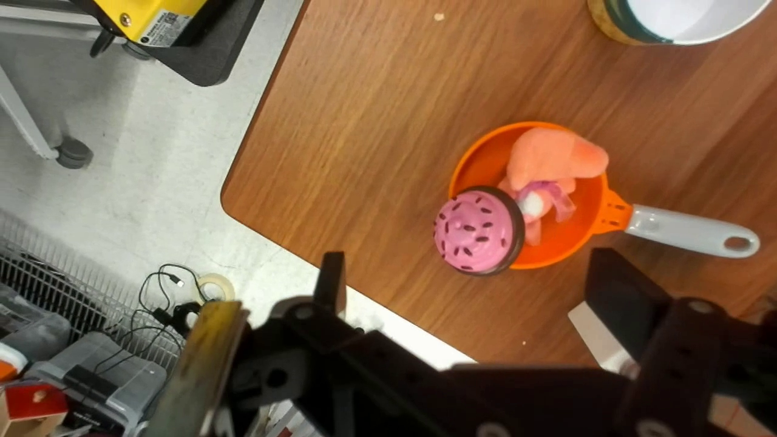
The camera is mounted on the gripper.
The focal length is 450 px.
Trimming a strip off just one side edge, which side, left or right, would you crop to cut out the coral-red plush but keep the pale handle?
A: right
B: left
B
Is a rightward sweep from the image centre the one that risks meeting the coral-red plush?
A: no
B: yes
B
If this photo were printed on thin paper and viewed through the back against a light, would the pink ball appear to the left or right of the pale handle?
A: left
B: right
B
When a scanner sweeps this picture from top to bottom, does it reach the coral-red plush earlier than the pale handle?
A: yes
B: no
A
